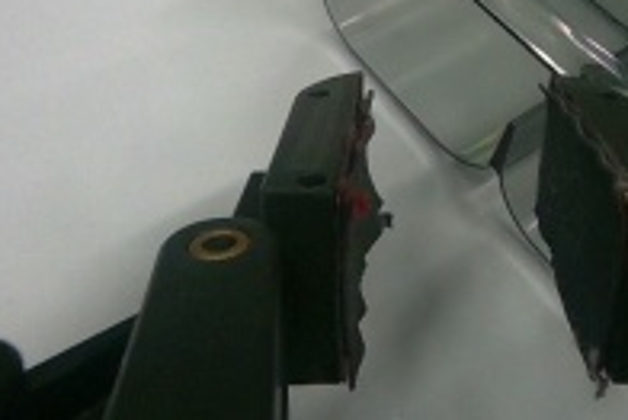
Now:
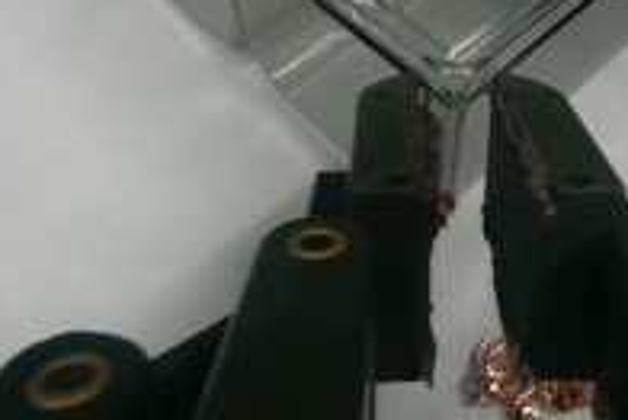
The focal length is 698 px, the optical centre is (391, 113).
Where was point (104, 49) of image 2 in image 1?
hidden
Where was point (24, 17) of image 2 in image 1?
[219, 89]
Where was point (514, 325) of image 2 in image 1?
on the gripper
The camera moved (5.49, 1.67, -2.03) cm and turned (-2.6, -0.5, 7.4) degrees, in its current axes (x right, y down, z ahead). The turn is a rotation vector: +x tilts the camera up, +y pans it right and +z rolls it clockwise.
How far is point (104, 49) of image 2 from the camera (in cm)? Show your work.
Same point in image 1: hidden, so can't triangulate
Depth: about 16.9 cm
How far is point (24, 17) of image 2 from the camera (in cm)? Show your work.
Same point in image 1: (219, 89)
Lens distortion: small
With the camera's turn undone = (219, 89) rotated by (2.6, 0.5, -7.4) degrees = (221, 79)
Parallax in x = 221 - 24 = 197 px
Pixels from centre = 221 - 391 = -170 px
Depth = (focal length * move right - pixels from centre * move ahead) / parallax = (698 * 5.49 - (-170) * (-2.03)) / 197 = (3832.02 - 345.1) / 197 = 3486.92 / 197 = 17.7 cm
